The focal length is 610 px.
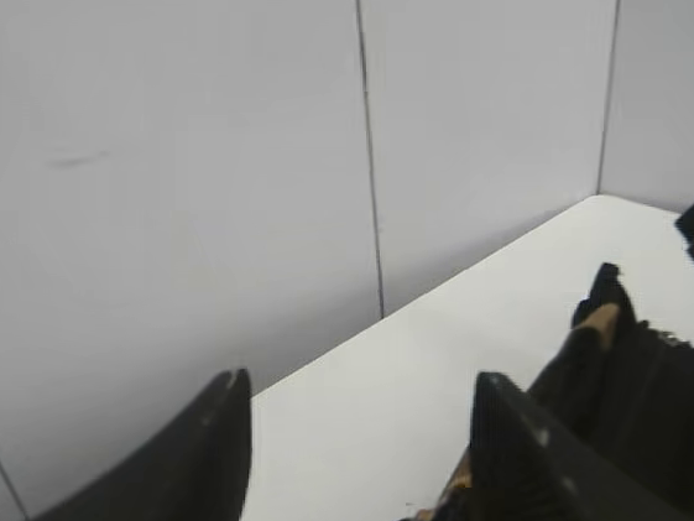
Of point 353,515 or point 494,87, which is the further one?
point 494,87

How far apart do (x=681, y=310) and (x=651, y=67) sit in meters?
0.34

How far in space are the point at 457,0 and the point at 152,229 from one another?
35.9cm

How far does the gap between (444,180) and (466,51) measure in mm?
132

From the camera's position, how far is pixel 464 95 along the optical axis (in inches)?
24.85

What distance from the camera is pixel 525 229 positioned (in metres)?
0.77

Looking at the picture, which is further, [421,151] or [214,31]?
[421,151]

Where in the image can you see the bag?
[643, 383]

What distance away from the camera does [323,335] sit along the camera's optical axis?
2.049ft

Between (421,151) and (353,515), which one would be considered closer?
(353,515)

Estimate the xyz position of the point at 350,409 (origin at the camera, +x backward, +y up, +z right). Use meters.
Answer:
(-0.502, -0.122, 0.003)

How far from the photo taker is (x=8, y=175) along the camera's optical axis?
1.316 ft

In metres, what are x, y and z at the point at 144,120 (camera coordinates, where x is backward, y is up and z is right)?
(-0.445, 0.102, -0.148)

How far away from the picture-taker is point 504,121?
68.2cm

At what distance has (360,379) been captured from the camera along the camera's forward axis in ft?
1.75

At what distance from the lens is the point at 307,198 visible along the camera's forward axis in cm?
55.7

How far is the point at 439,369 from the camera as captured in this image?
0.54m

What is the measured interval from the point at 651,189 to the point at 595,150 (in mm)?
91
